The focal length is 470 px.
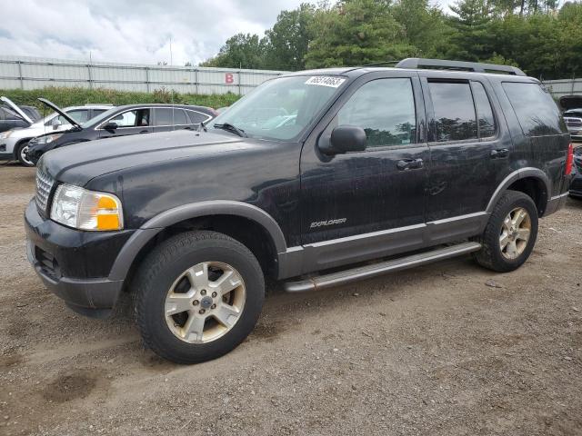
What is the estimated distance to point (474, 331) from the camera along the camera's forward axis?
3.50m

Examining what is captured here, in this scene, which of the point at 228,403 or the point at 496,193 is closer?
the point at 228,403

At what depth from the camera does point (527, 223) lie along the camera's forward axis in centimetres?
477

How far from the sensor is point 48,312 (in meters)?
3.71

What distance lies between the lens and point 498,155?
169 inches

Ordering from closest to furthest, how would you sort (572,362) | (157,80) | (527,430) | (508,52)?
(527,430) → (572,362) → (157,80) → (508,52)

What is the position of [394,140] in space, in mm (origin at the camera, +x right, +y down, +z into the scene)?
(811, -611, 3686)

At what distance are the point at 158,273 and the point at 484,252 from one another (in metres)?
3.23

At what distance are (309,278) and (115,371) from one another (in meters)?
1.46

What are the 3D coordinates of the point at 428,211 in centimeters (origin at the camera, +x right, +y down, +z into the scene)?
(115, -6, 391)

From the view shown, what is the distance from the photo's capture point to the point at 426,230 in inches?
155

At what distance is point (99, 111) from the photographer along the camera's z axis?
1159 cm

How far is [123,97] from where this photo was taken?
29047 mm

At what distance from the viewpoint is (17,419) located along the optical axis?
247 centimetres

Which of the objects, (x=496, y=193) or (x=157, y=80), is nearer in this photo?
(x=496, y=193)

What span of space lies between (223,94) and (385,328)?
3183cm

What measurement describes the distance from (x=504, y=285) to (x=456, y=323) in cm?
109

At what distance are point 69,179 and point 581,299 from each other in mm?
4190

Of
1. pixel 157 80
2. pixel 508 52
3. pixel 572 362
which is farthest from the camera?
pixel 508 52

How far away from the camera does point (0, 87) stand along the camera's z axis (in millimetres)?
27094

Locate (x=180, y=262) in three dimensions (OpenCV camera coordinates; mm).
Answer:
(-656, 262, 2785)

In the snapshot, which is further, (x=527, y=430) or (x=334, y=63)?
(x=334, y=63)

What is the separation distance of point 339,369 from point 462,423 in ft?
2.57
